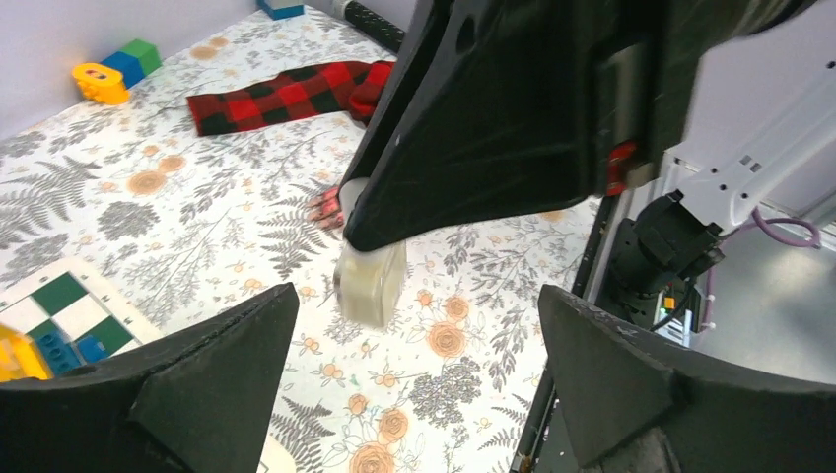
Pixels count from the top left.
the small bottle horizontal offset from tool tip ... Left 1.6 cm
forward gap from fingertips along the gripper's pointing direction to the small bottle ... 0.8 cm
